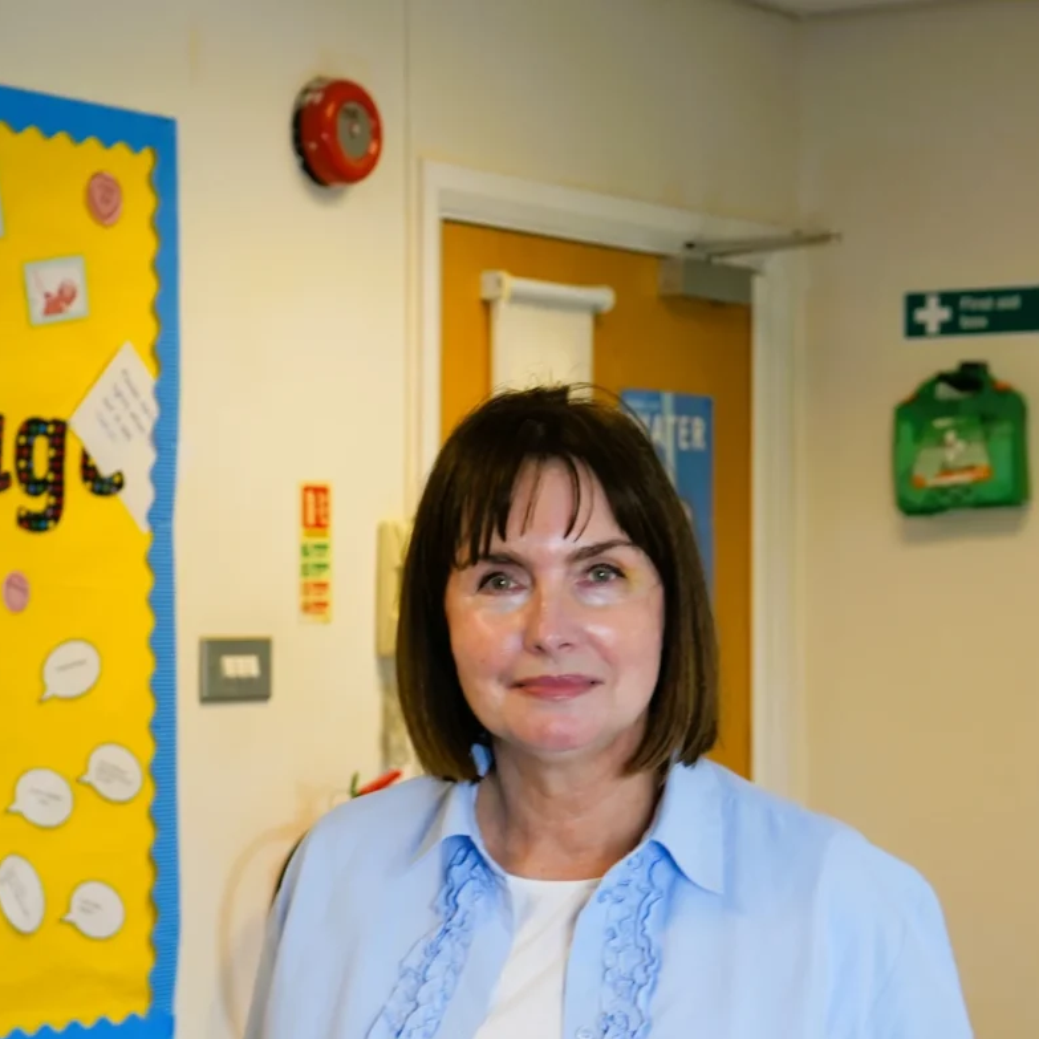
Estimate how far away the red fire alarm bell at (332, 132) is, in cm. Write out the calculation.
Opposite edges: (337, 78), (337, 186)
True size ≈ 14.6 cm
Size in the image = 186 − 78 = 108 px
Focal length ≈ 2030 px
Distance = focal length × true size / size in the image = 2030 × 14.6 / 108 = 274.4 cm
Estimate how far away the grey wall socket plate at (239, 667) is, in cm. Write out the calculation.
Opposite edges: (198, 670), (271, 670)
True size ≈ 9.5 cm
Size in the image = 271 − 198 = 73 px
Distance = focal length × true size / size in the image = 2030 × 9.5 / 73 = 264.2 cm
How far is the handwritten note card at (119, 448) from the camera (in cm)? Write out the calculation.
Opposite edges: (126, 342), (142, 530)
True size ≈ 23.3 cm
Size in the image = √((142 − 126)² + (530 − 342)²) = 189 px
Distance = focal length × true size / size in the image = 2030 × 23.3 / 189 = 250.3 cm
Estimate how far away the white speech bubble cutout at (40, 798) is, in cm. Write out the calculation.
Opposite edges: (8, 807), (73, 807)
True size ≈ 7.7 cm
Size in the image = 73 − 8 = 65 px
Distance = focal length × true size / size in the image = 2030 × 7.7 / 65 = 240.5 cm
